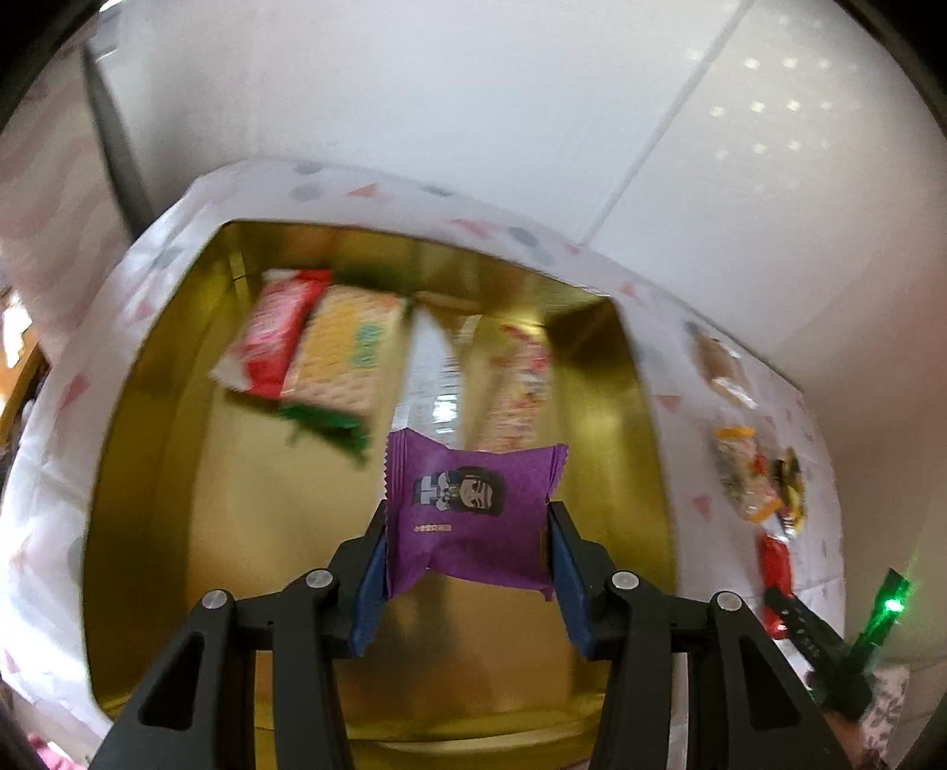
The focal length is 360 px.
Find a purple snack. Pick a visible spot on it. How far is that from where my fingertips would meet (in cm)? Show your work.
Where the fingertips would meet: pixel (470, 505), depth ≈ 13.1 cm
Purple snack: pixel (471, 513), depth ≈ 9.8 cm
Ahead = object depth − fingertip depth = 9.8 − 13.1 = -3.3 cm
Right of the fingertips ≈ 0.0 cm
Down from the fingertips ≈ -0.6 cm
Straight-line distance = √(ahead² + right² + down²) = √((-3.3)² + 0.0² + (-0.6)²) = 3.4 cm
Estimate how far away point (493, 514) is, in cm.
9.9
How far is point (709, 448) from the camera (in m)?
0.28
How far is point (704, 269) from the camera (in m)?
0.35
